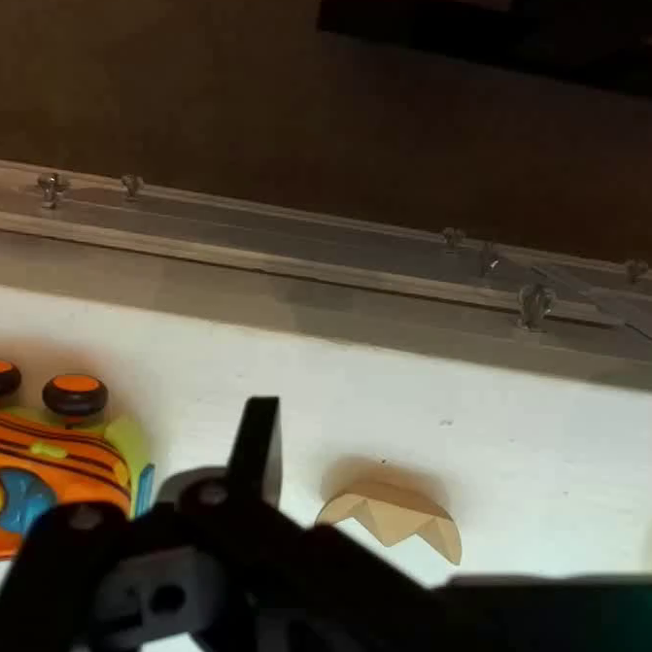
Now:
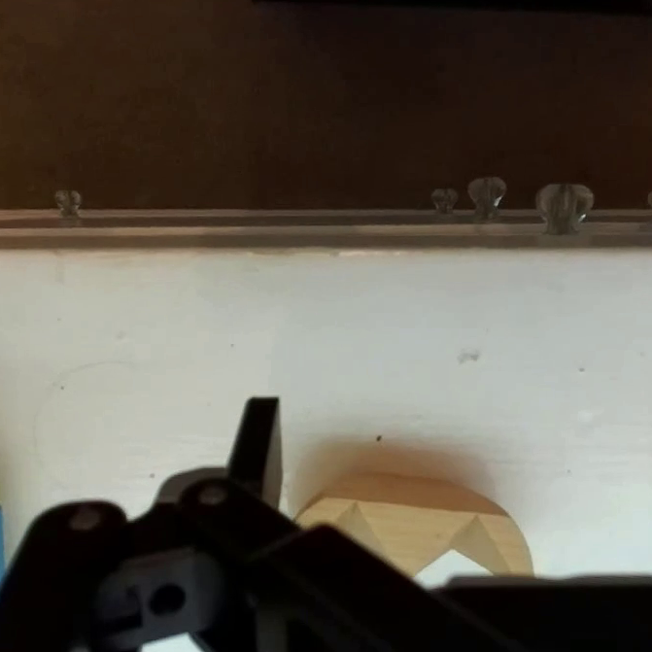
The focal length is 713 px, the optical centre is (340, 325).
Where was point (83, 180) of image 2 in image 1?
[145, 158]
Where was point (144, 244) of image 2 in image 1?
[263, 324]
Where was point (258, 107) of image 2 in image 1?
[306, 120]
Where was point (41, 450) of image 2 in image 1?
[178, 435]
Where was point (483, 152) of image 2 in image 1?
[495, 192]
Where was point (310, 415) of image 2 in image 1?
[340, 438]
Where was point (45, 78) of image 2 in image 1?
[121, 63]
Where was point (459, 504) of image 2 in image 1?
[425, 509]
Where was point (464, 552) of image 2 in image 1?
[425, 538]
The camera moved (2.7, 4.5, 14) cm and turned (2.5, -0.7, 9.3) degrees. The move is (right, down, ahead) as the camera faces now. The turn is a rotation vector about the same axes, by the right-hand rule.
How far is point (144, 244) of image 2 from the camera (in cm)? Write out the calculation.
Match in image 1: (263, 324)
Lens distortion: small
Corrected for the turn = (263, 324) rotated by (-2.5, 0.7, -9.3) degrees = (275, 367)
Parallax in x = 275 - 144 = 131 px
Pixels from centre = 275 - 340 = -65 px
Depth = (focal length · move right - pixels from centre · move ahead) / parallax = (713 · 2.7 - (-65) · 14) / 131 = (1925.1 - (-910)) / 131 = 2835.1 / 131 = 21.6 cm
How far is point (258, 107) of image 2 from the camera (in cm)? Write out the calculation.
Match in image 1: (306, 120)
Lens distortion: small
Corrected for the turn = (306, 120) rotated by (-2.5, 0.7, -9.3) degrees = (285, 161)
Parallax in y = 161 - 107 = 54 px
Pixels from centre = 161 - 325 = -164 px
Depth = (focal length · move down - pixels from centre · move ahead) / parallax = (713 · 4.5 - (-164) · 14) / 54 = (3208.5 - (-2296)) / 54 = 5504.5 / 54 = 101.9 cm
